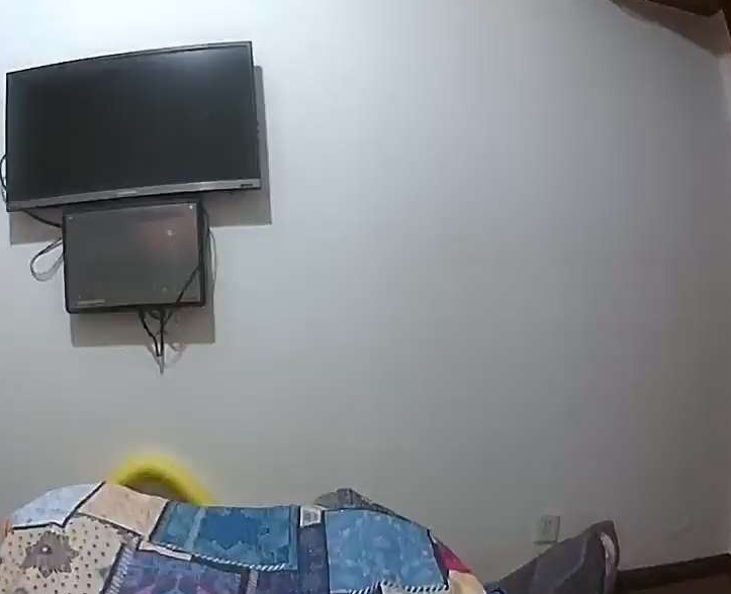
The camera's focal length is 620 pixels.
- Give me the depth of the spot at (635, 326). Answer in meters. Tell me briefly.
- The estimated depth of the spot at (635, 326) from the camera is 1.89 m.
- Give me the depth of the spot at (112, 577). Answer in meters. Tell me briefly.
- The estimated depth of the spot at (112, 577) from the camera is 0.79 m.
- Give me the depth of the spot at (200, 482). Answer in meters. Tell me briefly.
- The estimated depth of the spot at (200, 482) from the camera is 1.68 m.
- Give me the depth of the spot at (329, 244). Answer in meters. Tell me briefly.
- The estimated depth of the spot at (329, 244) from the camera is 1.75 m.
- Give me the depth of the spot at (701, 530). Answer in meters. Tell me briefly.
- The estimated depth of the spot at (701, 530) from the camera is 1.95 m.
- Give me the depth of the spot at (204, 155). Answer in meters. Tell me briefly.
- The estimated depth of the spot at (204, 155) from the camera is 1.63 m.
